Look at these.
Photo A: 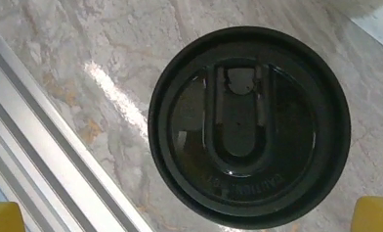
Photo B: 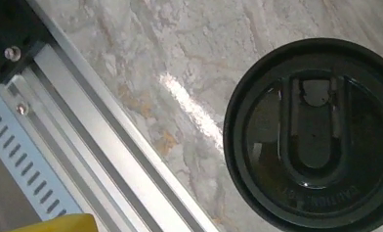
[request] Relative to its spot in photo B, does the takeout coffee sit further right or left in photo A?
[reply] left
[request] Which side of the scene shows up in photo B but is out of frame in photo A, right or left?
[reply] left
